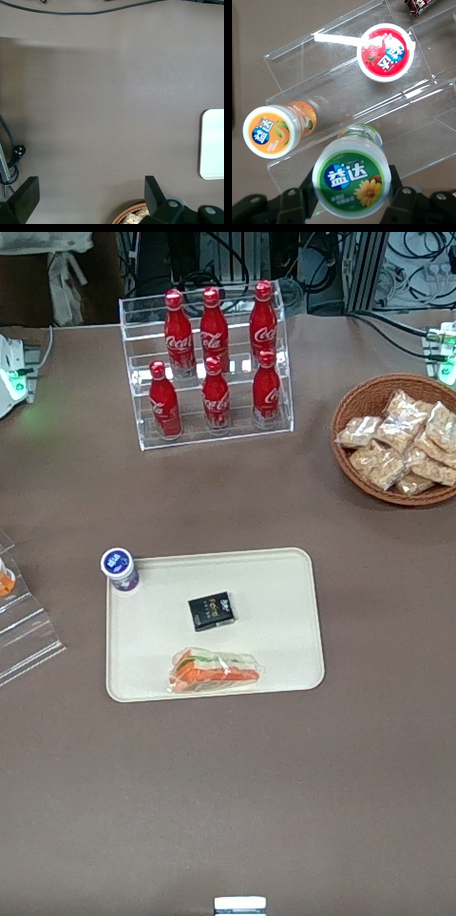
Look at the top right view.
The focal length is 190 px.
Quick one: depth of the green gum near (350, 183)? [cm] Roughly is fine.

12

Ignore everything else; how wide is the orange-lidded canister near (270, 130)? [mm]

52

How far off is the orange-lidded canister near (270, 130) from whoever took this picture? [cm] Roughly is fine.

19

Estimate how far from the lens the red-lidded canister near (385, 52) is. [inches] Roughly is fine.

7

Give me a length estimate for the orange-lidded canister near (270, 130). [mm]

93

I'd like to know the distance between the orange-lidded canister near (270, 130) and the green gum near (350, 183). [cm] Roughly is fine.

11

